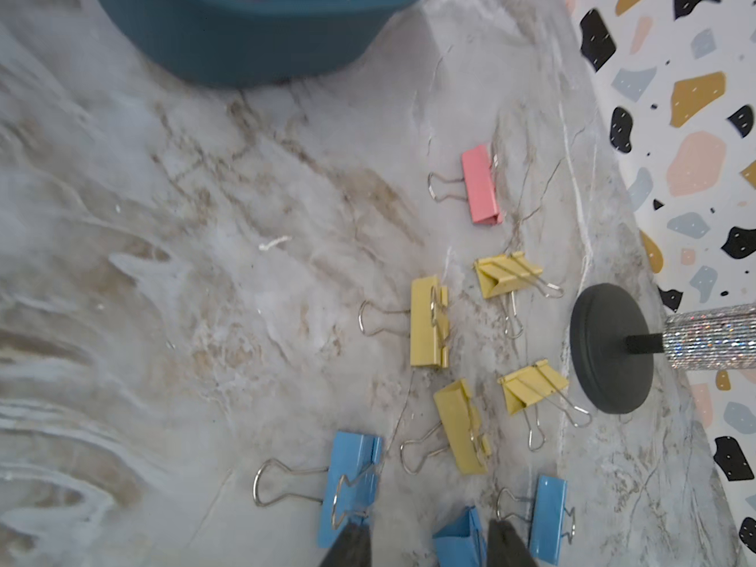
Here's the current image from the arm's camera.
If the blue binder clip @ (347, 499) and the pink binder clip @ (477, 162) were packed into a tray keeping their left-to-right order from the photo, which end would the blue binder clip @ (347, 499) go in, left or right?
left

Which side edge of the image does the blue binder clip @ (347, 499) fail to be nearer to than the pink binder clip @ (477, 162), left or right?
right

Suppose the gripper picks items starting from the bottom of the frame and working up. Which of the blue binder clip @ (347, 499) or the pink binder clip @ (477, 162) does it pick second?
the pink binder clip

